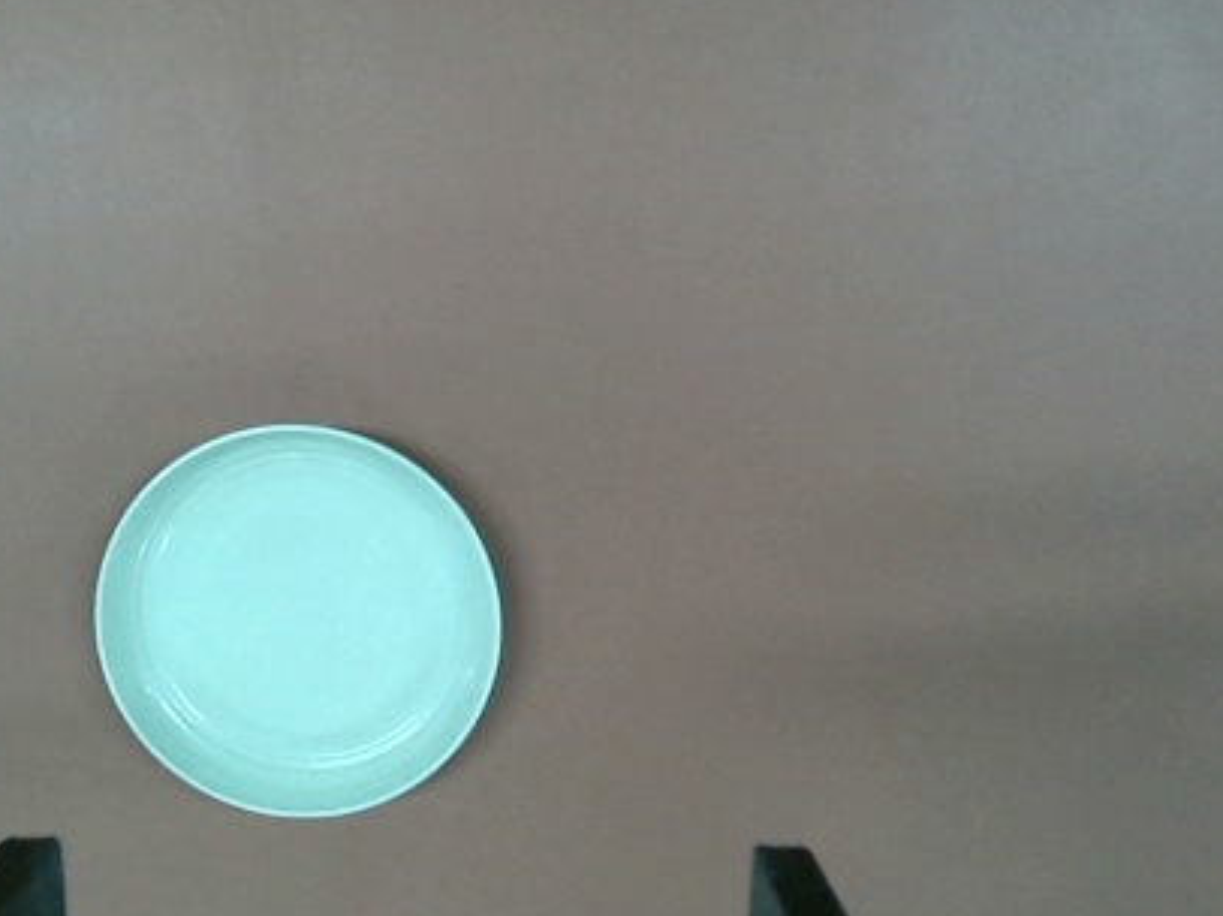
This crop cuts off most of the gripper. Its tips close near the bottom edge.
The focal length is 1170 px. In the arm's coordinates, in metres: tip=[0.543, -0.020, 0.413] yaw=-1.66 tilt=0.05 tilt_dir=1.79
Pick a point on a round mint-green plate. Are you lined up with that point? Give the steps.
Round mint-green plate: at (296, 610)
Spot straight below the gripper: (504, 459)
Gap right in the image ~ -0.105 m
Gap up in the image ~ -0.076 m
Image right, in the arm's axes = (cos(yaw), sin(yaw)) = (cos(-1.66), sin(-1.66)) = (-0.089, -0.996)
Image up, in the arm's axes = (-sin(yaw), cos(yaw)) = (0.996, -0.089)
Move = gap right * image right + gap up * image up = -0.105 * (-0.089, -0.996) + (-0.076) * (0.996, -0.089) = (-0.066, 0.111) m
New position = tip + move = (0.543, -0.020) + (-0.066, 0.111) = (0.477, 0.091) m
Distance to move = sqrt((-0.066)**2 + 0.111**2) = 0.129 m
Lined up (within 0.02 m)? 0.129 >= 0.02, so no
